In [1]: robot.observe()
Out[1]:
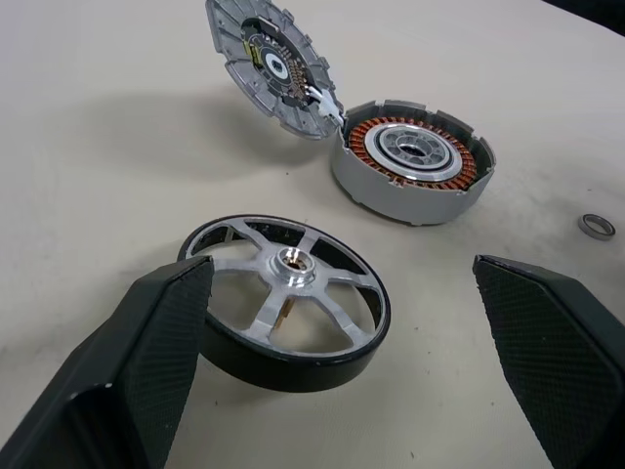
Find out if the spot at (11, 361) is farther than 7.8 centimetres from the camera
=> yes
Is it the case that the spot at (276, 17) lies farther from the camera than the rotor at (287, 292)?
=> yes
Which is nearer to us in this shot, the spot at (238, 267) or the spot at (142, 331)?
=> The spot at (142, 331) is nearer.
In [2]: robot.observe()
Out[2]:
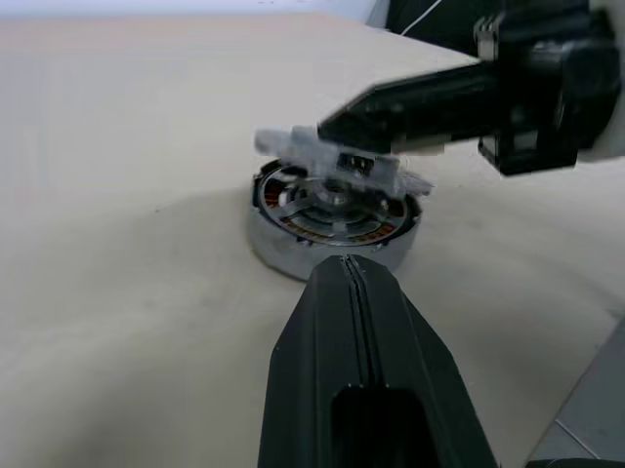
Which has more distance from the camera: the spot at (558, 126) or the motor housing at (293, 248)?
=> The motor housing at (293, 248) is further away.
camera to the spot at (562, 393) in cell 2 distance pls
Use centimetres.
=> The depth is 15.5 centimetres.
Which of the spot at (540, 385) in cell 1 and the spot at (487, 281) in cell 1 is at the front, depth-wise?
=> The spot at (540, 385) in cell 1 sits closer.
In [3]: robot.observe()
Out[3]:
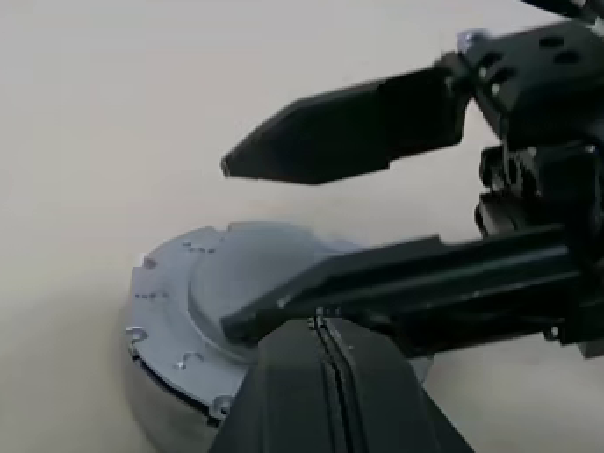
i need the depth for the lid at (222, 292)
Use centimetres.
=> Roughly 19.3 centimetres from the viewpoint.
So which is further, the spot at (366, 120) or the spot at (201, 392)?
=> The spot at (366, 120), I'd say.
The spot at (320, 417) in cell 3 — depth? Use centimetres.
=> About 6.7 centimetres.
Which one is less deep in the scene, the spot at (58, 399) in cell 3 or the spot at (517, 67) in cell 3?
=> The nearer one is the spot at (517, 67) in cell 3.
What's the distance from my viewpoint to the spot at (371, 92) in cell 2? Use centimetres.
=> 15.3 centimetres from the camera.
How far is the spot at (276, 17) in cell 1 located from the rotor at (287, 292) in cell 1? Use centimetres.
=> Around 16.8 centimetres.
